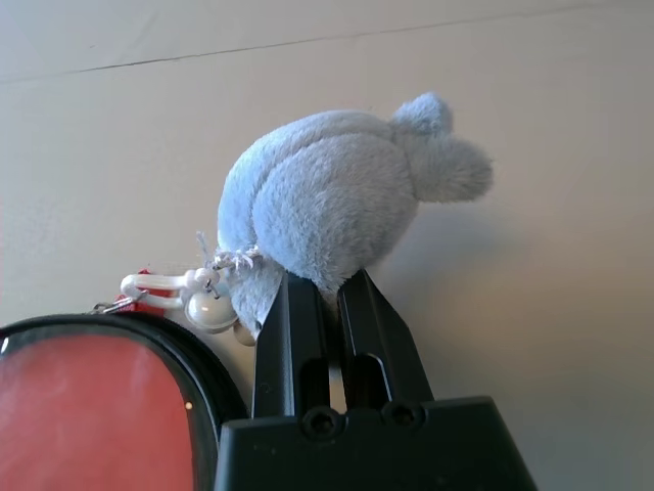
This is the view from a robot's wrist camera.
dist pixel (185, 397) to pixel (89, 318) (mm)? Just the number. 66
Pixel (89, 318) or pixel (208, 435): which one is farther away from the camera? pixel (89, 318)
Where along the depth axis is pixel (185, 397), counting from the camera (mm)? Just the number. 160
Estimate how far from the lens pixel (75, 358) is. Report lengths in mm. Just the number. 178
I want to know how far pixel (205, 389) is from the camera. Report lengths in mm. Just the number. 158
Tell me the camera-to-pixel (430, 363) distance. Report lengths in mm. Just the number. 165
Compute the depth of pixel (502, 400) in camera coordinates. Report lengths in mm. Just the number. 152
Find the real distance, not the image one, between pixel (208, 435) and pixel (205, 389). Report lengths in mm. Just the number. 17
